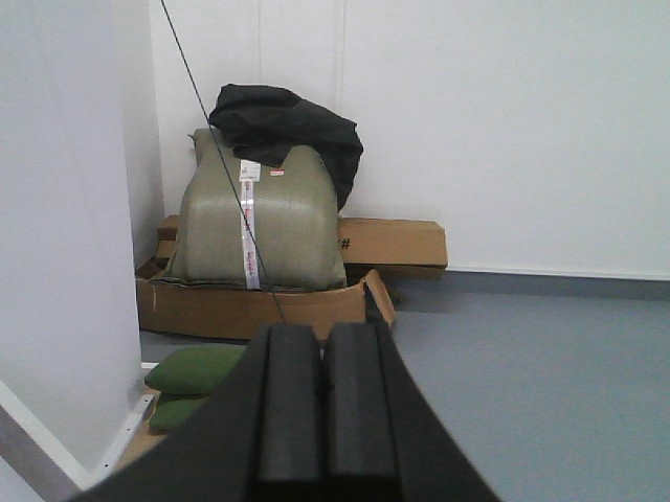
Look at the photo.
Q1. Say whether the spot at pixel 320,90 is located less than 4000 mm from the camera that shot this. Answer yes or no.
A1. Yes

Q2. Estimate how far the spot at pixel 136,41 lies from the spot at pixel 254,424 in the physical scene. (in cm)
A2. Just about 224.3 cm.

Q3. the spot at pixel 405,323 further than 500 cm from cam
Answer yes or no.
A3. No

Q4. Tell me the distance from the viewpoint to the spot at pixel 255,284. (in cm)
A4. I'd estimate 181.9 cm.

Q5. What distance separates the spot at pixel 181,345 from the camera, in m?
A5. 1.938 m from the camera.

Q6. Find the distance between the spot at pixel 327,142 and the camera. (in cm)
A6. 201.3 cm from the camera.

